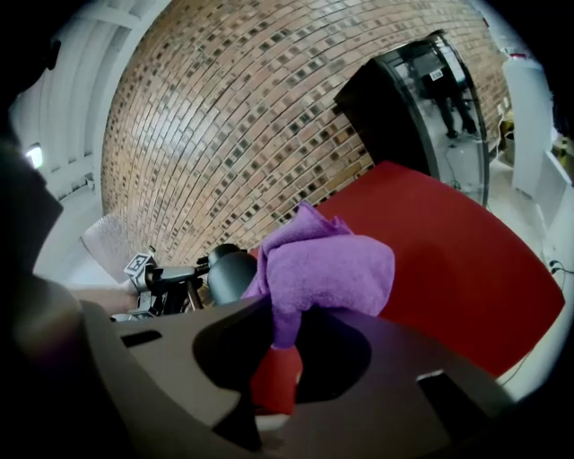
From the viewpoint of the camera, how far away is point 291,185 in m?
0.76

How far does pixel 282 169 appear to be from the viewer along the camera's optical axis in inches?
27.91

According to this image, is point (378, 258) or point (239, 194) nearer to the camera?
point (378, 258)

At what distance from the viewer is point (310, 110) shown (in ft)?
1.73

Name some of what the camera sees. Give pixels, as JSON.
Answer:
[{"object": "kettle", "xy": [231, 275]}, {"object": "cloth", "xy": [327, 264]}]

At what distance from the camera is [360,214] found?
345mm

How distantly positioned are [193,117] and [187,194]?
20.06 inches

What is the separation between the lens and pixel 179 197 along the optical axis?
841 millimetres

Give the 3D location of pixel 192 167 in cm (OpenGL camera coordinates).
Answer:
(-58.9, 37.8, -71.3)

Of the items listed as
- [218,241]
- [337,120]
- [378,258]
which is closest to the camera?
[378,258]

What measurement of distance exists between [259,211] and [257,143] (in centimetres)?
40.6

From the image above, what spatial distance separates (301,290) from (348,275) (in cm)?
3.4

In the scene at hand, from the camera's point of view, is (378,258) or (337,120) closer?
(378,258)

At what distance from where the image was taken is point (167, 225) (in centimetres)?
100.4

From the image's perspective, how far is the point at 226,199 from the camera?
0.83 meters

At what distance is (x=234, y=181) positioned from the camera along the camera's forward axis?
2.497 feet

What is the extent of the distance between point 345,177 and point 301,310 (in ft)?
2.56

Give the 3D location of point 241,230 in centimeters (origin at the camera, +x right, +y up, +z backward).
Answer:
(-32.6, -2.9, -97.3)
